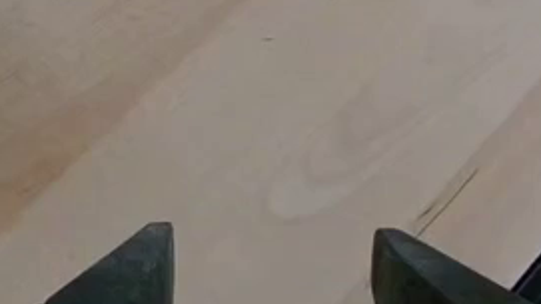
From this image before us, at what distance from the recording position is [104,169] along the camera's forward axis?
15.9cm

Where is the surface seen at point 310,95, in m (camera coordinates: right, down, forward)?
(0.011, -0.016, 0.182)

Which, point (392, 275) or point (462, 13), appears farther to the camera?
point (462, 13)

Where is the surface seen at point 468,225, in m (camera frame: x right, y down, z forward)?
(0.064, 0.024, 0.215)

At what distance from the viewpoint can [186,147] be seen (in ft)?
0.550

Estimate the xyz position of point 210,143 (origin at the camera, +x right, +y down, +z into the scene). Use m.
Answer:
(-0.016, -0.002, 0.171)

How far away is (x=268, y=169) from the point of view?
0.589 ft

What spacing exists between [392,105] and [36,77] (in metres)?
0.102

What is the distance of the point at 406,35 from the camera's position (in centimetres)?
19.3

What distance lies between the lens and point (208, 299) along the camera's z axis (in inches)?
6.98

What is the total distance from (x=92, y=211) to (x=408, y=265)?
0.093 m

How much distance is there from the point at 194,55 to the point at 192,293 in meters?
0.064

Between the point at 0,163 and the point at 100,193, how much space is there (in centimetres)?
2.5

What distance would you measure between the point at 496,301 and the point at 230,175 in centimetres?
10.3

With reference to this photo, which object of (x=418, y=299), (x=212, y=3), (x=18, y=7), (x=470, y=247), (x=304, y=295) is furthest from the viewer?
(x=470, y=247)

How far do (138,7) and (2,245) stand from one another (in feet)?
0.217

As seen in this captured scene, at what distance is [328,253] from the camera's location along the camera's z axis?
0.192m

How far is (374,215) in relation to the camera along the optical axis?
19.8cm

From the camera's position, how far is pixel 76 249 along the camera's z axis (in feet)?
0.520

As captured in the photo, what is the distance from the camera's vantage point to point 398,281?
0.311 feet

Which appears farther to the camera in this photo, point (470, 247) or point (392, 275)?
point (470, 247)

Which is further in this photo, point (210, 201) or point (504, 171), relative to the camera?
point (504, 171)

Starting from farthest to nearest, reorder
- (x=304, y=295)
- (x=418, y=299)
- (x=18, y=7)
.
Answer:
1. (x=304, y=295)
2. (x=18, y=7)
3. (x=418, y=299)
